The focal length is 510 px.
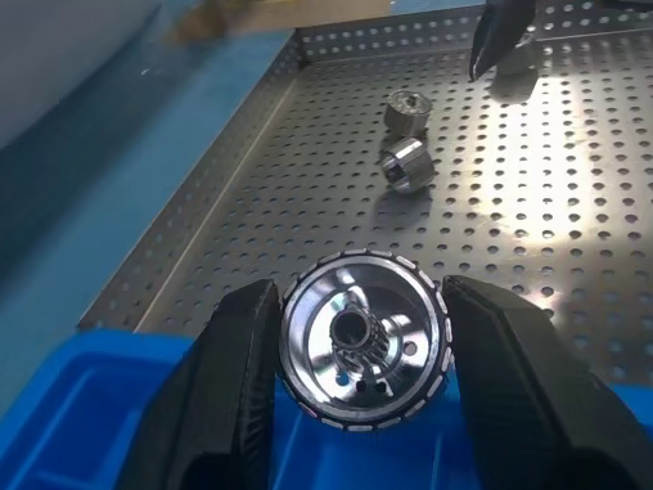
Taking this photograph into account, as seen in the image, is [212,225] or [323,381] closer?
[323,381]

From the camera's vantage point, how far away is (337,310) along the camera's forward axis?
0.111m

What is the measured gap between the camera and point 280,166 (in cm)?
41.2

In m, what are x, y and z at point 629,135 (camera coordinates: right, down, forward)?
(0.203, -0.073, 0.343)

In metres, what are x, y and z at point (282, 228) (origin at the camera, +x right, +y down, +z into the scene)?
(-0.032, -0.011, 0.355)

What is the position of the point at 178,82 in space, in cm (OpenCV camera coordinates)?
(-17.4, -19.0, 58.4)

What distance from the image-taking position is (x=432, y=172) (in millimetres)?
337

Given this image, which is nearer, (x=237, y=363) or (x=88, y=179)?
(x=237, y=363)

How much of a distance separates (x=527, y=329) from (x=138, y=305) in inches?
11.25

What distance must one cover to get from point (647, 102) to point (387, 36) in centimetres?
24.0

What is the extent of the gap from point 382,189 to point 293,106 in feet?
0.555

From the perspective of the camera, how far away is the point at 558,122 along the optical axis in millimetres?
372

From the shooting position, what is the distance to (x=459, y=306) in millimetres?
99

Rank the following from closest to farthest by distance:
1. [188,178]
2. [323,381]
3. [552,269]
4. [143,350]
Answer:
[323,381]
[143,350]
[552,269]
[188,178]

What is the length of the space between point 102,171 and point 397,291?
0.435m

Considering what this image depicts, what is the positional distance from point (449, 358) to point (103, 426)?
0.197 metres

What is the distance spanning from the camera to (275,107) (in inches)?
19.03

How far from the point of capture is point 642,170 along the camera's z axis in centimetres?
31.7

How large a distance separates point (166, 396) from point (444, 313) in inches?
2.32

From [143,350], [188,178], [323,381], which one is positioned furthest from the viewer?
[188,178]

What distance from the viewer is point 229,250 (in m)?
0.352

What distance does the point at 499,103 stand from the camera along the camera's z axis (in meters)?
0.405

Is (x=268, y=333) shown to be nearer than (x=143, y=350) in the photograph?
Yes
